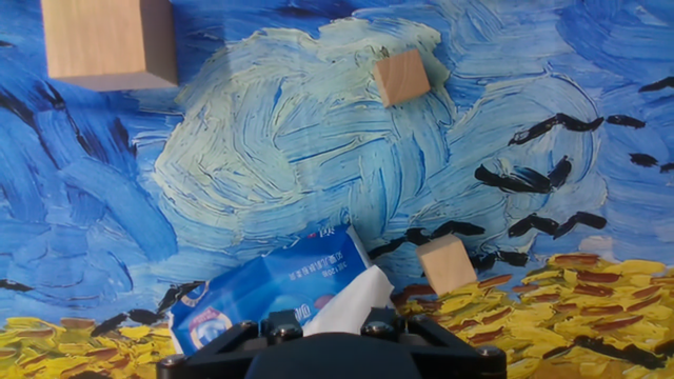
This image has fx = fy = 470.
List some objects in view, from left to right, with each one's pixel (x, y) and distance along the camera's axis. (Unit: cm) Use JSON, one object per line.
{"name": "wooden block", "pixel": [92, 44], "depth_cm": 28.7}
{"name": "blue tissue pack", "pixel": [302, 276], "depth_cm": 31.3}
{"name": "wooden block", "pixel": [401, 78], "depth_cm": 32.1}
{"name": "wooden block", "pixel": [445, 262], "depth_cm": 32.7}

